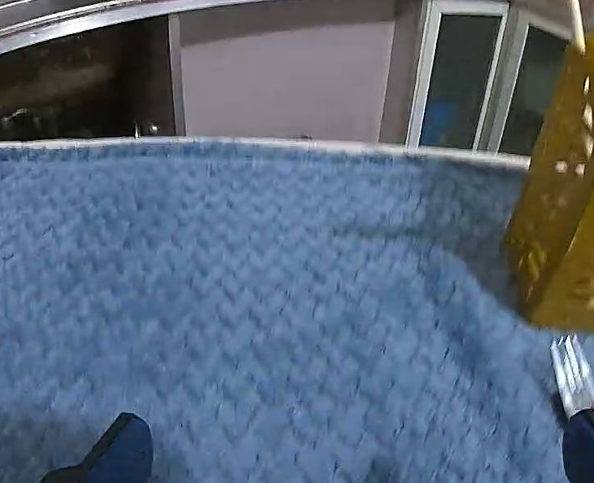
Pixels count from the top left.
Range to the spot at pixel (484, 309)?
Roughly 239 millimeters.

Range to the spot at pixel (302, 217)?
Roughly 294 millimeters.

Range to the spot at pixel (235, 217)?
Roughly 293 millimeters.

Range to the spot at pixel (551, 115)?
Roughly 230 millimeters.

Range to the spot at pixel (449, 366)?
Roughly 212 millimeters.

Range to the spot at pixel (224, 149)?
Roughly 348 millimeters.

